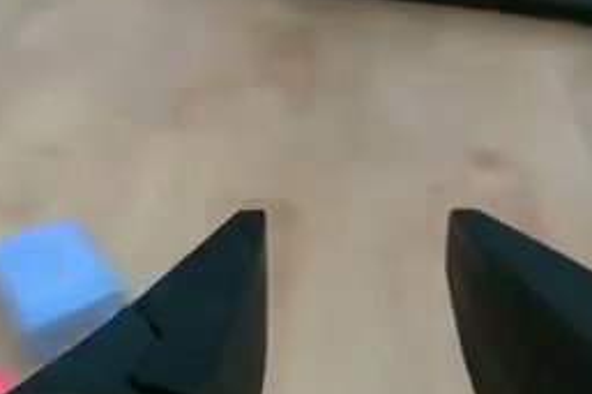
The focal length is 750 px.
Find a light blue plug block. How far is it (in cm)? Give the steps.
Location: (56, 282)
Edges: (8, 310), (99, 255)
Size in pixels = √((99 - 8)² + (310 - 255)²) = 106 px
True size ≈ 4.4 cm
Distance from the camera = focal length × true size / size in pixels = 750 × 4.4 / 106 = 31.1 cm
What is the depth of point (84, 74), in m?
0.510
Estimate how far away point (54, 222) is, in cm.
39.2
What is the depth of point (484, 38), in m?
0.615
